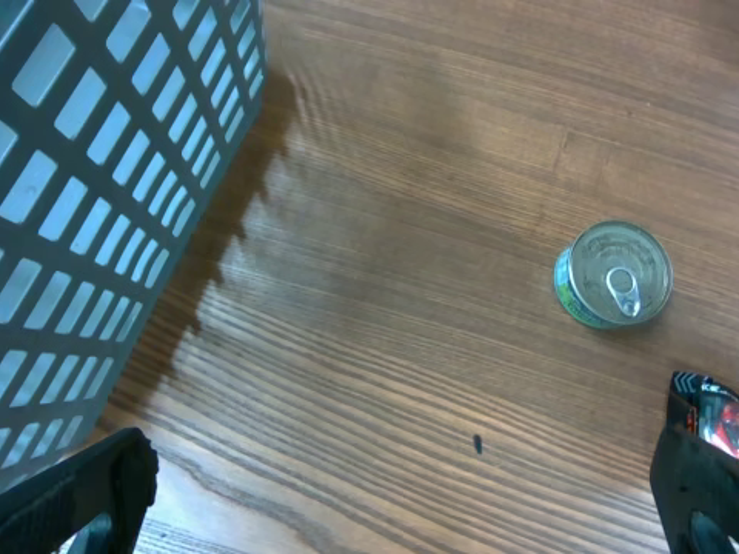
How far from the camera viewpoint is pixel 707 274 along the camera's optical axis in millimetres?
368

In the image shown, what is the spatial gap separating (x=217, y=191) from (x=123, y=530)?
32.5 centimetres

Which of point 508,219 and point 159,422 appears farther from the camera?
point 508,219

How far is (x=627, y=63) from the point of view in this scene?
412 mm

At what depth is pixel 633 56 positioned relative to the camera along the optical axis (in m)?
0.413

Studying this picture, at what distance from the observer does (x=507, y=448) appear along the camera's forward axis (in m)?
0.341

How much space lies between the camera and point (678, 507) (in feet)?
0.270

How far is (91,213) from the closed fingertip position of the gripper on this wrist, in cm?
19.0

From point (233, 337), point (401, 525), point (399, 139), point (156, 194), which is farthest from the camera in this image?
point (399, 139)

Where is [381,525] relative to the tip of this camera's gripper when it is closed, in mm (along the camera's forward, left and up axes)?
(236, -2, -132)

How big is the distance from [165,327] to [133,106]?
0.184m

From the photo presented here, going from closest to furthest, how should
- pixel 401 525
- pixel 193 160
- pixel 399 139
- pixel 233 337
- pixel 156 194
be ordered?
1. pixel 156 194
2. pixel 193 160
3. pixel 401 525
4. pixel 233 337
5. pixel 399 139

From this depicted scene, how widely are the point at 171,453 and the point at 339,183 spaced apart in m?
0.224

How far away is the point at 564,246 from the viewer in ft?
1.228

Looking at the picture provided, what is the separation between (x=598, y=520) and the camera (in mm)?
329

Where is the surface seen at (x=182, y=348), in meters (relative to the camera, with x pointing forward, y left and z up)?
(0.359, 0.131, -0.050)

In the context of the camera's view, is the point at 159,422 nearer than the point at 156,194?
No

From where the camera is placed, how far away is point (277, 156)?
1.291ft

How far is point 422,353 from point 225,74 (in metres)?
0.219

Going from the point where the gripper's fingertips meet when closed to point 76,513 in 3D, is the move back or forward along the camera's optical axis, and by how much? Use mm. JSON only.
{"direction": "back", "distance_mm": 17}

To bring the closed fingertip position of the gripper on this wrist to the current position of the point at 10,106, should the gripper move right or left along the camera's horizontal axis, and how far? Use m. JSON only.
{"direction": "left", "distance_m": 0.117}

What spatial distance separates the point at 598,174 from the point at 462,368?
0.191m

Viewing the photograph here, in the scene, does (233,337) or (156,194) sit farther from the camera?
(233,337)

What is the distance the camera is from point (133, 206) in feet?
0.842

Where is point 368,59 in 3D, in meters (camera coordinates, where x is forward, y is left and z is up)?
(0.414, 0.000, 0.180)

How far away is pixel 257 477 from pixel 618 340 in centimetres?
27.3

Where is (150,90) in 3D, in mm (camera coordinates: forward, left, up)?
(227, 97, 83)
